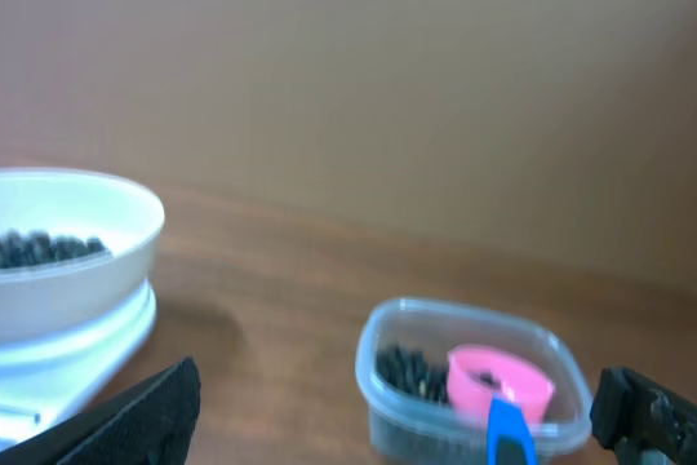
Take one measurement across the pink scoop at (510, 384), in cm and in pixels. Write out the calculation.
Real size ≈ 7.4 cm
Endpoints: (448, 377), (553, 389)
Size in the image = sqrt((553 - 448)^2 + (389 - 377)^2) = 106 px
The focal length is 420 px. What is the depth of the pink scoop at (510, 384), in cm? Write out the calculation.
Depth = focal length * real size / size in the image = 420 * 7.4 / 106 = 29.3 cm
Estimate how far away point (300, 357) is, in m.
0.363
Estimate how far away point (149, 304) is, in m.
0.346
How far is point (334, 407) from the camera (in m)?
0.322
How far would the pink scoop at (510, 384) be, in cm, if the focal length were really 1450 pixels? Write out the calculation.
Depth = focal length * real size / size in the image = 1450 * 7.4 / 106 = 101.2 cm
